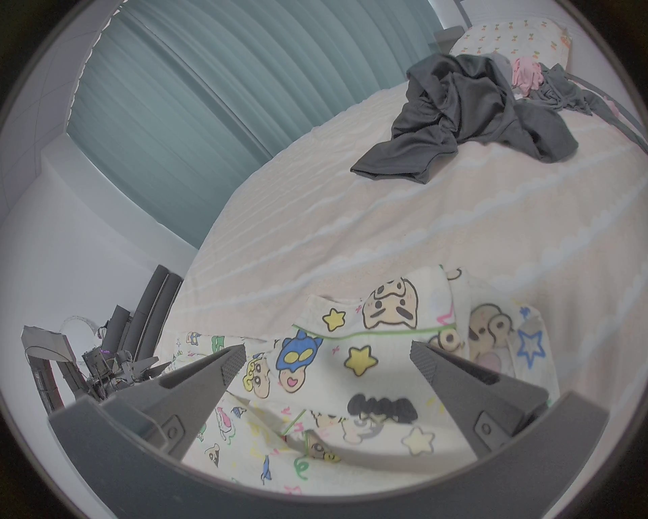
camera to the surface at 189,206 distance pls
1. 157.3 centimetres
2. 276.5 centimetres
1
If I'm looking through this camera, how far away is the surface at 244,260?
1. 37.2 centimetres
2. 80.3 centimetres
1
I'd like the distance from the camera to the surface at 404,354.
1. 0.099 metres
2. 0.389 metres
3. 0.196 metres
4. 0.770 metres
1
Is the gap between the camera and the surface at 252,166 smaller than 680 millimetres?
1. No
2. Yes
1
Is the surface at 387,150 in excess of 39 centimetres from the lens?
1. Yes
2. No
2
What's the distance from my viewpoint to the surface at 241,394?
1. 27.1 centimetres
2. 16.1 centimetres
2
